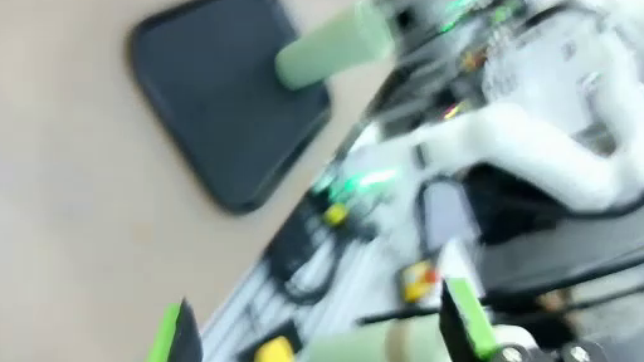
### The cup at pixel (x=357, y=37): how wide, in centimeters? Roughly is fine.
7 cm, roughly.

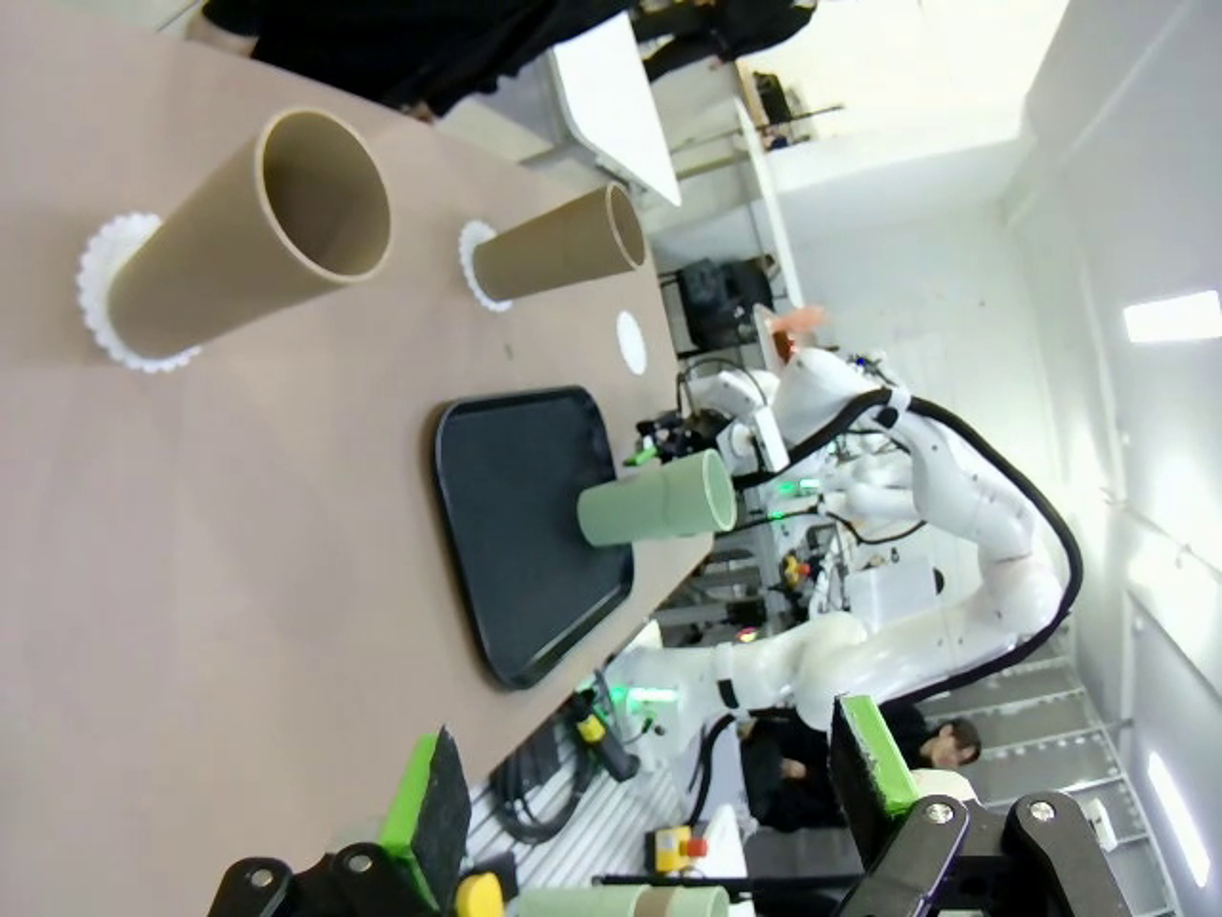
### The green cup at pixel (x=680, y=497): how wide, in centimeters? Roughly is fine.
8 cm, roughly.

